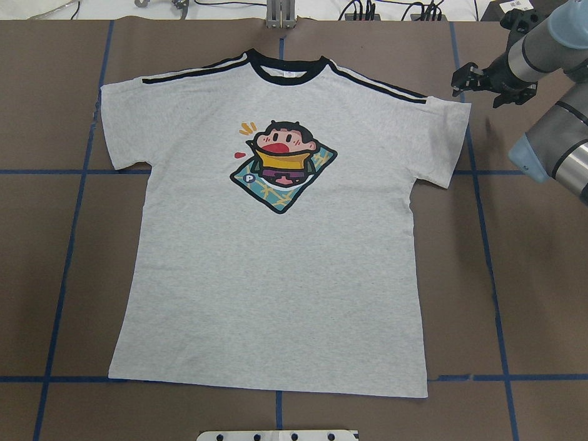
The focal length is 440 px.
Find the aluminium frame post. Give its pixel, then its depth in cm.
(281, 14), 99.2 cm
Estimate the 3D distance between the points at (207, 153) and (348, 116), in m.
0.311
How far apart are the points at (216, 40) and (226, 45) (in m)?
0.026
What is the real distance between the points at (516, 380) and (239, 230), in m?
0.565
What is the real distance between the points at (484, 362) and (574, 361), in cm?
16.4
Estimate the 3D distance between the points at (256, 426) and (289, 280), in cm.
25.5
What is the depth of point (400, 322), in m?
0.791
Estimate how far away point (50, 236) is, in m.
0.847
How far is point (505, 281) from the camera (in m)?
0.822
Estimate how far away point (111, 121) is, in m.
0.931
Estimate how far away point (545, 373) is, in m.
0.766
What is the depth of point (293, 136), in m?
0.928
